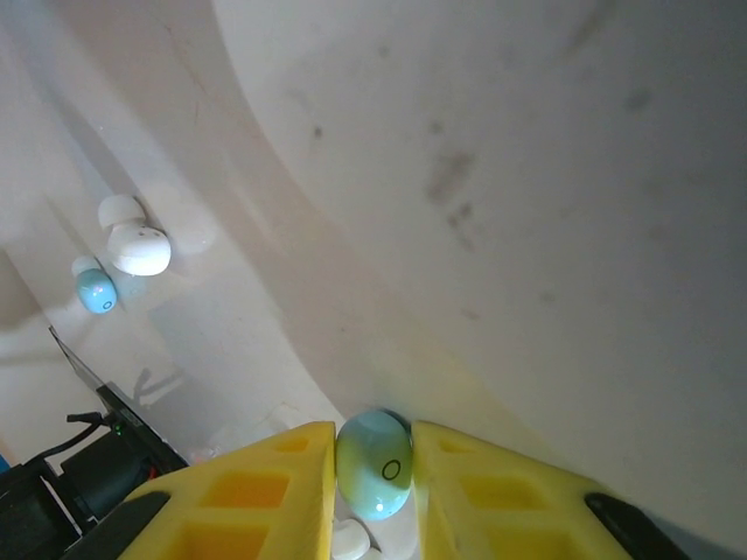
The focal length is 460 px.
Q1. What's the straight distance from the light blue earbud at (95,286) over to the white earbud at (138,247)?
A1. 103 mm.

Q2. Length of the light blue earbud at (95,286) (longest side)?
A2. 29 mm.

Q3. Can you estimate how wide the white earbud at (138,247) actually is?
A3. 15 mm.

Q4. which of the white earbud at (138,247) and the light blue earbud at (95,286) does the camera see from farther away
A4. The light blue earbud.

